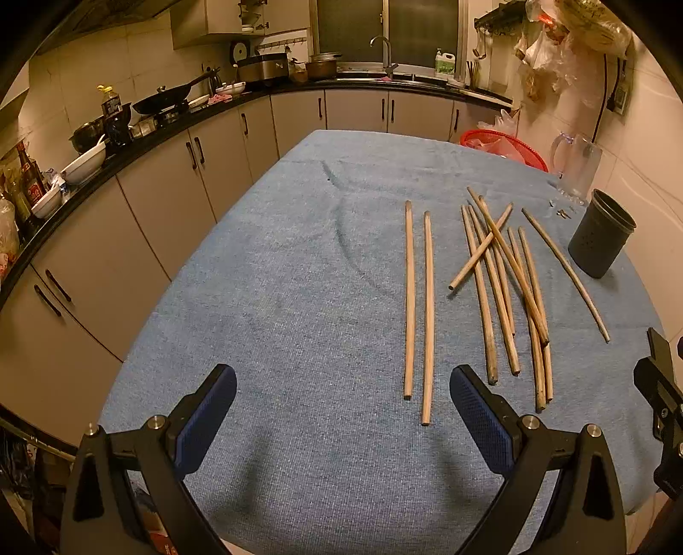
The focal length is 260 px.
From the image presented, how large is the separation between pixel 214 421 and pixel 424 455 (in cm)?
12.9

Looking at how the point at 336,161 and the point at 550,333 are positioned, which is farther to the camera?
the point at 336,161

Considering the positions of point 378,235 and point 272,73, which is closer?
point 378,235

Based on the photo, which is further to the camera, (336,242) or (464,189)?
(464,189)

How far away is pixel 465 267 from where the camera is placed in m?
0.233

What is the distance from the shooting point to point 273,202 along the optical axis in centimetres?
32.7

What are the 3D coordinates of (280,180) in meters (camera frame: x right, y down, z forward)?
(-0.093, -0.173, 0.371)

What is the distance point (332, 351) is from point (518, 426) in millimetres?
144

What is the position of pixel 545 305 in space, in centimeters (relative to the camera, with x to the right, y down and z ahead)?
(21.4, 1.4, 21.3)

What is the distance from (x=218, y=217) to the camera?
1.154 m

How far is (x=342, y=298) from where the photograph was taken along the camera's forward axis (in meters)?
0.223

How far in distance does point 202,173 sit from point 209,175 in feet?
0.148

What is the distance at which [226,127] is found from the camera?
3.279 feet

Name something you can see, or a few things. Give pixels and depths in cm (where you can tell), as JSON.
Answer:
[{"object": "clear glass jug", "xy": [576, 162]}, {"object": "red basket", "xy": [504, 147], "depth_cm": 63.4}, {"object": "blue cloth-covered table", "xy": [299, 278], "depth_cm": 23.8}, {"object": "single chopstick", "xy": [571, 275]}, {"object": "dark perforated holder cup", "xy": [602, 235]}, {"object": "cluttered counter", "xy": [171, 120], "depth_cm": 77.9}]

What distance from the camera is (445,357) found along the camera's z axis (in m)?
0.185

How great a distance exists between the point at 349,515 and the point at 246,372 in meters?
0.123

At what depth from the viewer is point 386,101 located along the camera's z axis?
1180mm

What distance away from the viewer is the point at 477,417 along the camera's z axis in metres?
0.080
